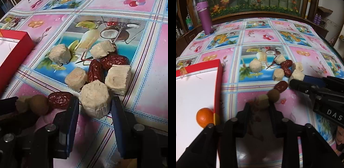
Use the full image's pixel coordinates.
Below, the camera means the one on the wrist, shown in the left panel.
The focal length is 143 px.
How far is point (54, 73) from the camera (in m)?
0.17
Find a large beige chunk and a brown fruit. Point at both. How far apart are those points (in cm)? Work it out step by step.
Large beige chunk: at (94, 94), depth ≈ 11.2 cm
Brown fruit: at (39, 104), depth ≈ 13.0 cm
Offset in the image plane ≈ 5.7 cm
Depth offset = 13.0 - 11.2 = 1.8 cm
Straight-line distance = √(offset in the image plane² + depth offset²) = √(5.7² + 1.8²) = 6.0 cm
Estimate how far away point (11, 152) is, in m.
0.05
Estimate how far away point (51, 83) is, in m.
0.16
